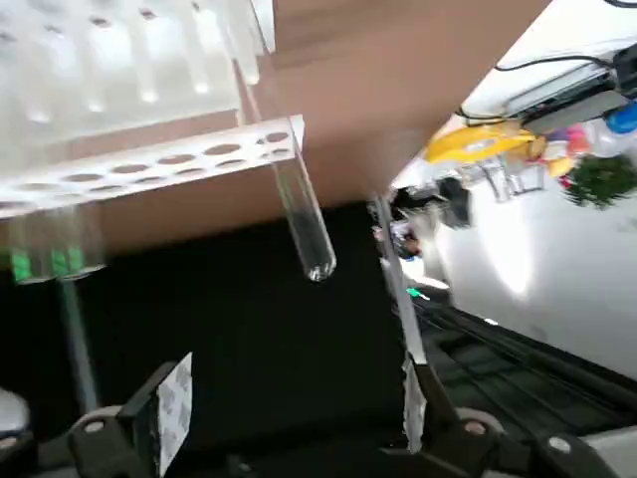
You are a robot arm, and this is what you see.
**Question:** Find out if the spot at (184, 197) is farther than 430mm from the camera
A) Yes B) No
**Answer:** A

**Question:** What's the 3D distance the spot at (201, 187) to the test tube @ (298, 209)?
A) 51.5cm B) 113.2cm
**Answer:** A

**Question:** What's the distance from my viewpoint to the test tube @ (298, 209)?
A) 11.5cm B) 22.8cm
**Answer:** B

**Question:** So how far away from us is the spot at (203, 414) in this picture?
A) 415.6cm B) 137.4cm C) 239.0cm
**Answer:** B

